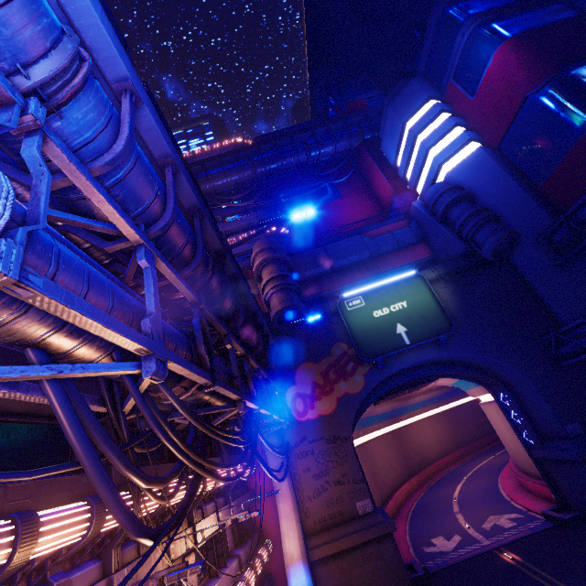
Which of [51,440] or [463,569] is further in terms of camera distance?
[463,569]

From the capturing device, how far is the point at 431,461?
4725 cm

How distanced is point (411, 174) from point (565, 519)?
32.8 meters

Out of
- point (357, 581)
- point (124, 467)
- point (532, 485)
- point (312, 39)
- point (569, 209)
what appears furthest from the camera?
point (312, 39)

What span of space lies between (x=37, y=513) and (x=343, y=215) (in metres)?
41.6

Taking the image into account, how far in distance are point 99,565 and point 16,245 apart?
9264 millimetres

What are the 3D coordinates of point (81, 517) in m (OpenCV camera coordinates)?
(-4.65, 4.93, 6.42)

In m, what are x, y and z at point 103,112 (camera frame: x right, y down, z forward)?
(-2.80, -2.68, 4.34)

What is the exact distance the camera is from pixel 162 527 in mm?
4844

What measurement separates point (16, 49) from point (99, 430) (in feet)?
16.2

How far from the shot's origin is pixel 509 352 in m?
21.4

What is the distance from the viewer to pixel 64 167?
12.7 feet

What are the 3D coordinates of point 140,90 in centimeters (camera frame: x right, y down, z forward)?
(-282, -375, 541)

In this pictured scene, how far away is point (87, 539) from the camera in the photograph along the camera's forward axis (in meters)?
6.59

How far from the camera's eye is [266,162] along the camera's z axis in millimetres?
40750

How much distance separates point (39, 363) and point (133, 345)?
1.03 m

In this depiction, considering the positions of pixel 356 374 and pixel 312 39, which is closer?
pixel 356 374

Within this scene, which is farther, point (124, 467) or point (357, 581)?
point (357, 581)

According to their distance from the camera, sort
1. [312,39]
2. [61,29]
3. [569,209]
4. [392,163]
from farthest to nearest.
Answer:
[312,39]
[392,163]
[569,209]
[61,29]

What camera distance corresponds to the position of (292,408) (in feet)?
69.7

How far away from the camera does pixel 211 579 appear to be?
12.6 m

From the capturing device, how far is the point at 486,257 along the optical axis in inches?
875

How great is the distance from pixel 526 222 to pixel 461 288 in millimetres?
7322
